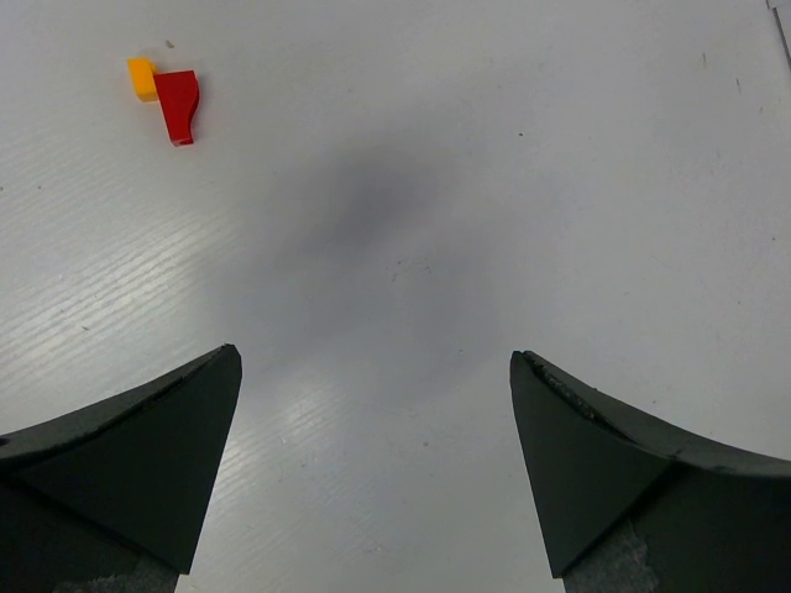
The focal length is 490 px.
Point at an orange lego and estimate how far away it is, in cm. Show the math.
Location: (142, 77)
Edge pixels: (141, 57), (143, 101)
Size in pixels = sqrt((143 - 141)^2 + (101 - 57)^2) = 44 px
True size: about 2.0 cm
Distance = focal length * true size / size in pixels = 490 * 2.0 / 44 = 22.3 cm
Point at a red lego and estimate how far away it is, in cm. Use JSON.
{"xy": [179, 104], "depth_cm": 23.7}
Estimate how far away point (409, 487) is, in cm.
31.3
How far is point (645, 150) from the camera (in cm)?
33.2
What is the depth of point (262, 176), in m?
0.264
